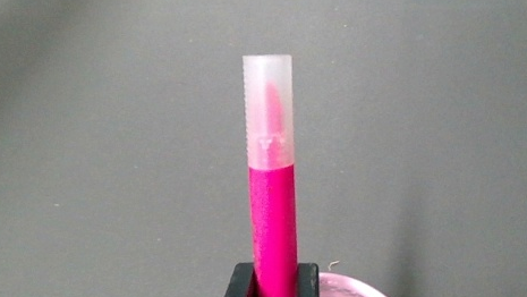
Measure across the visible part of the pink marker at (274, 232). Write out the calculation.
Physical size ≈ 1.5 cm
Edges: (252, 234), (296, 232)
Size in the image = √((296 - 252)² + (234 - 232)²) = 44 px
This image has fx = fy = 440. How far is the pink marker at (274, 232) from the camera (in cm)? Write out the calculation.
Depth = focal length × physical size / size in the image = 440 × 1.5 / 44 = 15.0 cm
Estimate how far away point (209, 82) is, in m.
0.41
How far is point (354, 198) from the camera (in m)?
0.31
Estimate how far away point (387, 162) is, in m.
0.33
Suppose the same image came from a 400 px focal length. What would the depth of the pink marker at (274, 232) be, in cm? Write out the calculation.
Depth = focal length × physical size / size in the image = 400 × 1.5 / 44 = 13.6 cm
